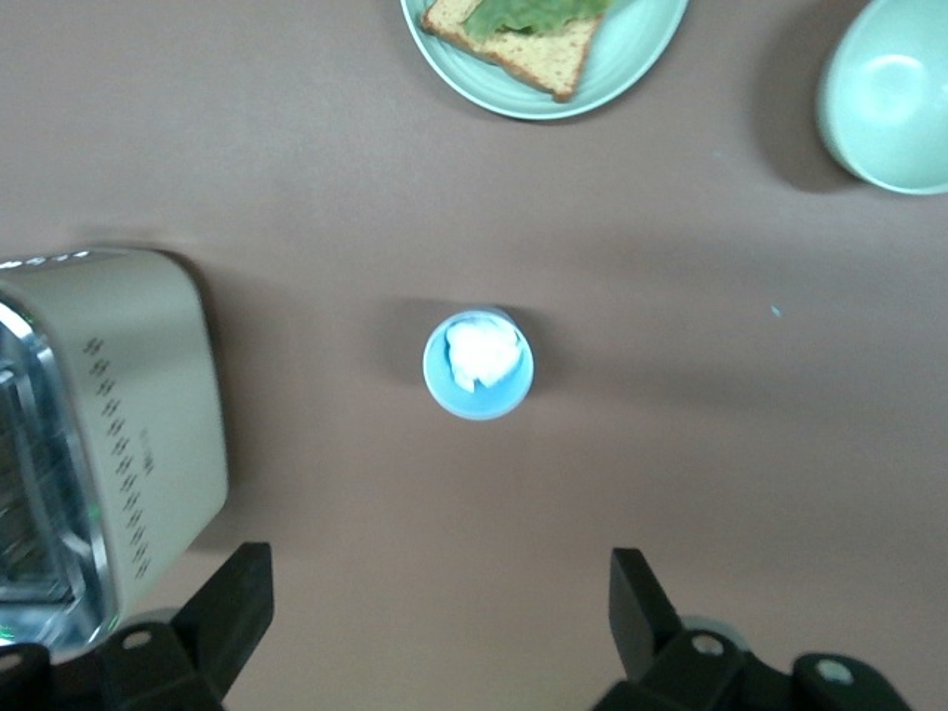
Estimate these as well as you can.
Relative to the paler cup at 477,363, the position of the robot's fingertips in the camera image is lower.
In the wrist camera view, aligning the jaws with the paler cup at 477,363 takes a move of 9 mm right and 36 mm up.
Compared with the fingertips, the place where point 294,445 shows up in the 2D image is higher.
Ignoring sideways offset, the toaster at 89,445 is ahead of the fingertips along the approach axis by 174 mm.
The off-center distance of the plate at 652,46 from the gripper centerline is 131 mm right.
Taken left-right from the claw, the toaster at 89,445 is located 221 mm left.
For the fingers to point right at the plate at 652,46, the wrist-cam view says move up.
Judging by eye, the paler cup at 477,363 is 449 mm from the camera.
